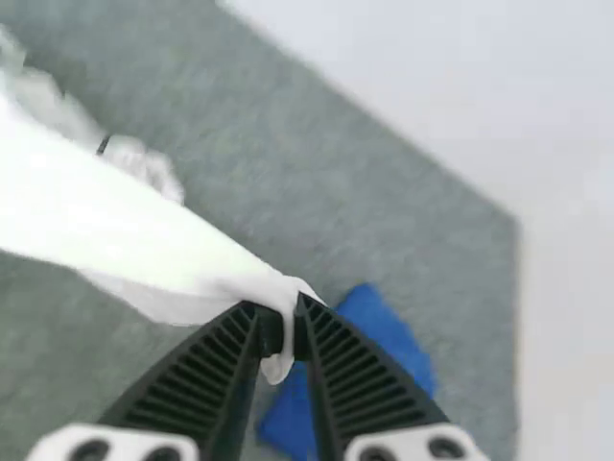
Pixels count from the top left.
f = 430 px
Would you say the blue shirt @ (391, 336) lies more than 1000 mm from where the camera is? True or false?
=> False.
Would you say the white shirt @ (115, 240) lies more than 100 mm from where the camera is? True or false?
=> True.
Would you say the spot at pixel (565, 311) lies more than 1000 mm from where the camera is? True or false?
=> False.
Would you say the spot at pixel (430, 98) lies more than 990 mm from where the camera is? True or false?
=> False.
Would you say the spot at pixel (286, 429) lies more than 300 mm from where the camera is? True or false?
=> True.
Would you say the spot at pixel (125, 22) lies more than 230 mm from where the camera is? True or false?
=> True.
